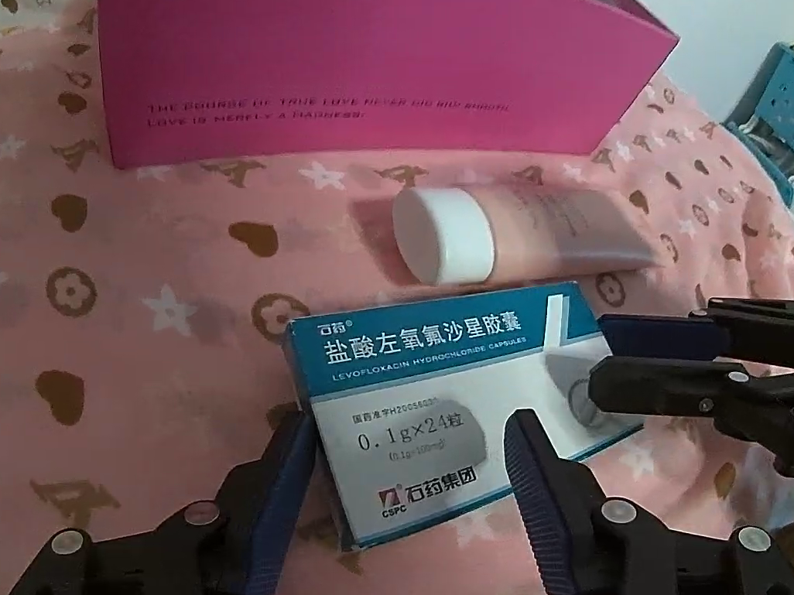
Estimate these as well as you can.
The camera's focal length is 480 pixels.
Q: Judging by the image, how wide do you think the white cap is? Write numbers in words.
A: four centimetres
Q: What distance is there between the white-and-teal medicine box seen at (410, 359) and the open magenta box seen at (333, 65)? Write numbers in words.
A: twelve centimetres
